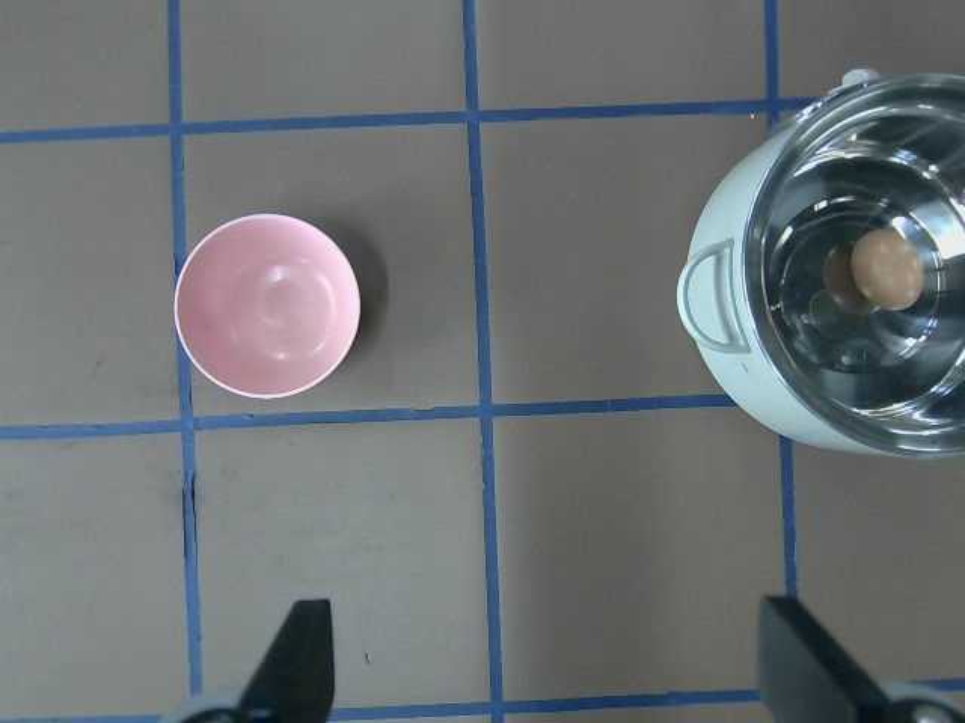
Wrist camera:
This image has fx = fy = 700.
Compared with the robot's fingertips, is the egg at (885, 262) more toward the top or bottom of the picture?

Top.

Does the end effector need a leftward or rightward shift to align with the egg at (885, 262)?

Right.

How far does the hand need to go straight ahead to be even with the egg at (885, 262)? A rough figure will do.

33 cm.

